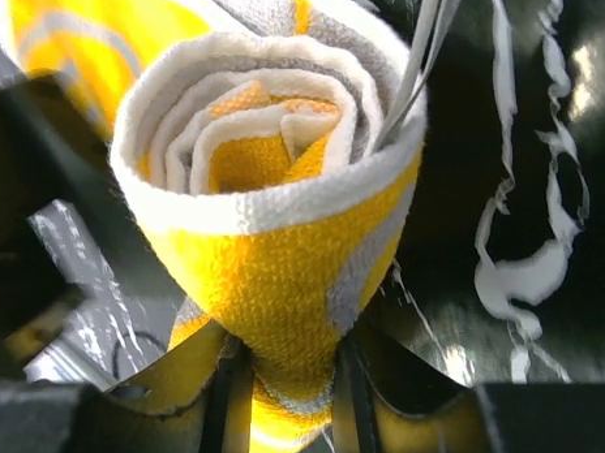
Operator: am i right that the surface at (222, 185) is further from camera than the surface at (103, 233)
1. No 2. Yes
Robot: 1. No
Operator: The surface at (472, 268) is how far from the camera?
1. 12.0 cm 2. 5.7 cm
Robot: 1. 12.0 cm
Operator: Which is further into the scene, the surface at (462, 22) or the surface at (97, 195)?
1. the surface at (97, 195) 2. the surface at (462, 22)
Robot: 1. the surface at (97, 195)
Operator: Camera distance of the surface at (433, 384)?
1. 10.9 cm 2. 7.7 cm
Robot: 2. 7.7 cm
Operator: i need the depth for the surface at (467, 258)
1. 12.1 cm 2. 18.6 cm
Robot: 1. 12.1 cm
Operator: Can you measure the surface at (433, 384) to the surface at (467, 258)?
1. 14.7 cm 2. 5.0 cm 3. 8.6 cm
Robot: 2. 5.0 cm
